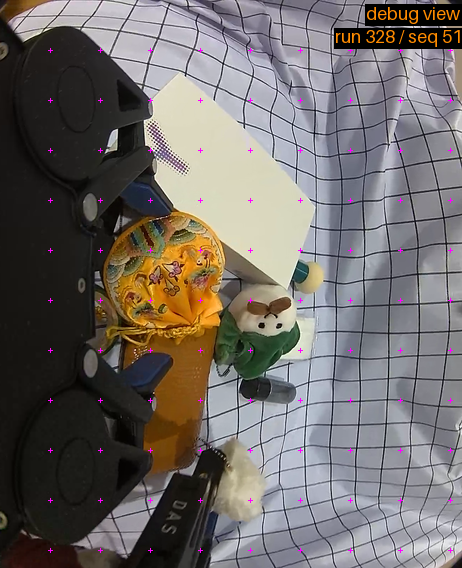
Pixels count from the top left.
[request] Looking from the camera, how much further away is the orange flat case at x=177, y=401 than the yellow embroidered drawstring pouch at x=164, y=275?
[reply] 5.2 cm
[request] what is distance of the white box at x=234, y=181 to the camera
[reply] 18.5 cm
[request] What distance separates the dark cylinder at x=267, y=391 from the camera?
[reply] 26.6 cm
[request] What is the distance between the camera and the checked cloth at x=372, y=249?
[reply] 29.9 cm
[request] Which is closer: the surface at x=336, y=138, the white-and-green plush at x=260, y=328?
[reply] the white-and-green plush at x=260, y=328
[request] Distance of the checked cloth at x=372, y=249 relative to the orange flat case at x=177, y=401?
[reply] 28.3 cm
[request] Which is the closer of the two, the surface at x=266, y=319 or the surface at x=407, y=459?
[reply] the surface at x=266, y=319
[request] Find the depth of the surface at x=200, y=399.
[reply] 21.6 cm
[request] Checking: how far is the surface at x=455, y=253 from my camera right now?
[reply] 22.7 cm
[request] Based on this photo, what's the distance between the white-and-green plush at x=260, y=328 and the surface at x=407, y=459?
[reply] 30.2 cm
